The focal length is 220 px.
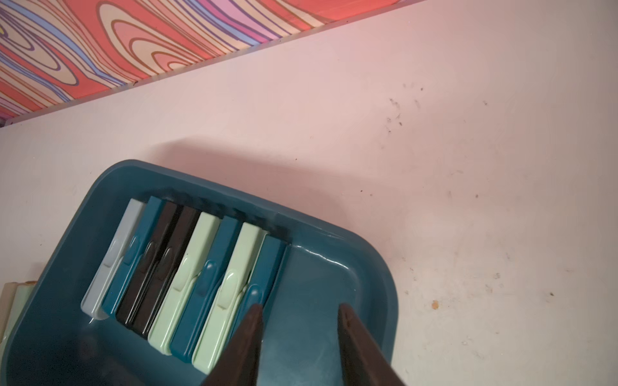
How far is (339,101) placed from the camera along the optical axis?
304 millimetres

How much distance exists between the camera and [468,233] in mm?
223

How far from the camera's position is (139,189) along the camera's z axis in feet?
0.887

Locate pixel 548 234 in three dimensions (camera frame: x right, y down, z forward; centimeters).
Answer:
(24.2, 3.8, 20.9)

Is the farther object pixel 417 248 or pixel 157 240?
pixel 157 240

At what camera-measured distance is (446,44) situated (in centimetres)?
29.7

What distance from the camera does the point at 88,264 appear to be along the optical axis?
264 mm

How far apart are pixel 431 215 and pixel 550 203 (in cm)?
11.1

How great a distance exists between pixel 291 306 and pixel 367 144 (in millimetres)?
202

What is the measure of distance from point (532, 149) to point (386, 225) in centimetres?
17.5

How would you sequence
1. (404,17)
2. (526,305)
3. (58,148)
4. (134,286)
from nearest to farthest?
(526,305) < (134,286) < (404,17) < (58,148)

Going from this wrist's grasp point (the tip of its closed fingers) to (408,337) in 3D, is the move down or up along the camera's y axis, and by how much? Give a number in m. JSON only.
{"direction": "down", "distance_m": 0.080}

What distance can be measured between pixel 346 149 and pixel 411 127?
8.4cm

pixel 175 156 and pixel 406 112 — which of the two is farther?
pixel 175 156

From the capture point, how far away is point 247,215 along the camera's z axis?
231mm

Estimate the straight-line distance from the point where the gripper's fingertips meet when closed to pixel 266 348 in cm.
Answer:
17.5

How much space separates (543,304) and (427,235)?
10.5cm

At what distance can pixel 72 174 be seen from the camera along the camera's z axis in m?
0.372

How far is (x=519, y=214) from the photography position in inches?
8.64

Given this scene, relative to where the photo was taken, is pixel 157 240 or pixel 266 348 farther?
pixel 157 240

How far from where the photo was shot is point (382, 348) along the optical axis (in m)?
0.163

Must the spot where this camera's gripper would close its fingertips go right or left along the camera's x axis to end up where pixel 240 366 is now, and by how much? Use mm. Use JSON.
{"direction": "left", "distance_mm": 18}

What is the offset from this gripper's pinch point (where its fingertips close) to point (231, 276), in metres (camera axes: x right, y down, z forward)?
(-0.072, 0.031, 0.132)

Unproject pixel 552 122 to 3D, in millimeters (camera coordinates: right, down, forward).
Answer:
(280, -73, 239)

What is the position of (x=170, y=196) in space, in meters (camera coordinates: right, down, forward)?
(-0.156, 0.004, 0.261)

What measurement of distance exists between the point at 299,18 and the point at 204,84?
0.619 ft

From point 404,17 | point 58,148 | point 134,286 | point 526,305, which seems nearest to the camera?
point 526,305
